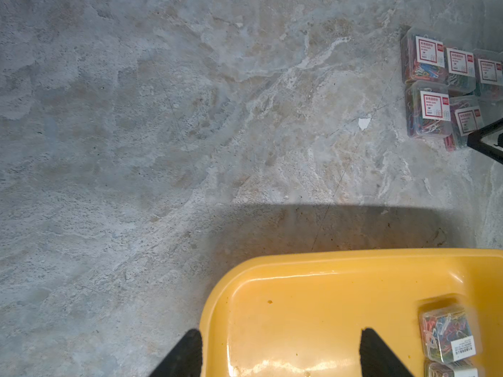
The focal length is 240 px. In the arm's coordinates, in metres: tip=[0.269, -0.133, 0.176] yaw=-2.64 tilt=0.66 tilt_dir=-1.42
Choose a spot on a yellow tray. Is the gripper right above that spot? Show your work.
Yellow tray: pixel (290, 309)
Spot straight below the gripper: (240, 277)
Error right in the image ≈ 0.053 m
Error up in the image ≈ -0.034 m
Image right, in the arm's axes = (cos(yaw), sin(yaw)) = (cos(-2.64), sin(-2.64)) = (-0.877, -0.481)
Image up, in the arm's axes = (-sin(yaw), cos(yaw)) = (0.481, -0.877)
Move = error right * image right + error up * image up = 0.053 * (-0.877, -0.481) + (-0.034) * (0.481, -0.877) = (-0.063, 0.004) m
Goal = tip + move = (0.269, -0.133) + (-0.063, 0.004) = (0.206, -0.129) m
Length of the move = sqrt((-0.063)^2 + 0.004^2) = 0.063 m
Lined up (within 0.02 m)? 0.063 >= 0.02, so no
